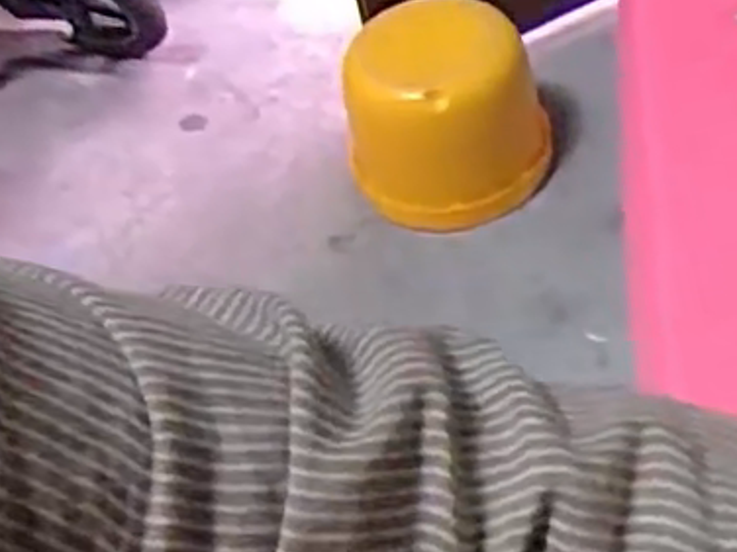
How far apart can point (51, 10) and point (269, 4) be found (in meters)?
0.376

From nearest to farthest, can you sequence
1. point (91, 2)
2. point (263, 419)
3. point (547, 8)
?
point (263, 419) → point (547, 8) → point (91, 2)

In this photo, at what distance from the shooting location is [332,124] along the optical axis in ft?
5.581

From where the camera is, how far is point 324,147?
1707 mm

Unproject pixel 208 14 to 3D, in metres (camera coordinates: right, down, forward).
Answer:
(-0.259, -0.430, 1.999)

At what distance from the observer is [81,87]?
1.957m

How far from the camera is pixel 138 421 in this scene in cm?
24.3

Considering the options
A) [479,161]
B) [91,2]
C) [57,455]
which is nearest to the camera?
[57,455]

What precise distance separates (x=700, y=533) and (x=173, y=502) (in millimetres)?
115

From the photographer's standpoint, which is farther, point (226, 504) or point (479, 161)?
point (479, 161)

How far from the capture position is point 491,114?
140.0cm

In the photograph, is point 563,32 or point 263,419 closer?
point 263,419

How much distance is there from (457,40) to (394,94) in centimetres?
10.3

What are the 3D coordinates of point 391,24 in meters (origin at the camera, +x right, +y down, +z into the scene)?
(0.028, -0.308, 1.460)

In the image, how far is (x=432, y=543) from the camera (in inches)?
10.19

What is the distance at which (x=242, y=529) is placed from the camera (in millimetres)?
245

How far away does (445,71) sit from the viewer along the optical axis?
1.429 meters

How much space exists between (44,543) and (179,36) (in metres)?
1.883

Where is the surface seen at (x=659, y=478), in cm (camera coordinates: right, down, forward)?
(6.6, 4.6, 26.6)

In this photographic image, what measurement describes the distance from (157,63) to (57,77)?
215 mm

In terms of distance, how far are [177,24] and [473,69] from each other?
30.64 inches

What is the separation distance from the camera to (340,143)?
170.7 cm

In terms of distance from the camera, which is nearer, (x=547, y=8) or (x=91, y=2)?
(x=547, y=8)
